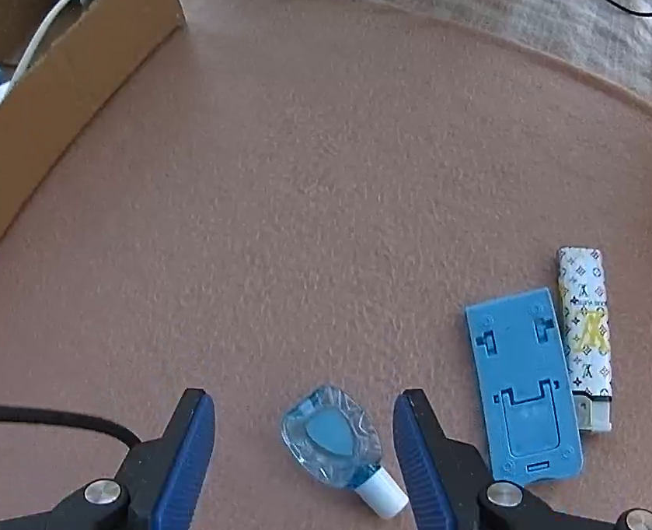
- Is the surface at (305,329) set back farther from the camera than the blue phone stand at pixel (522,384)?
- Yep
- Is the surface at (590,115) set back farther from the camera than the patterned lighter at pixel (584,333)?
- Yep
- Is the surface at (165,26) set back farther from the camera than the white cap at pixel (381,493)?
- Yep
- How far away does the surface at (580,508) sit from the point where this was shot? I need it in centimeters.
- 16 cm
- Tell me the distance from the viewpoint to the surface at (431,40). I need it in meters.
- 0.27 m
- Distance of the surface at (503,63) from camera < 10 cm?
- Nope
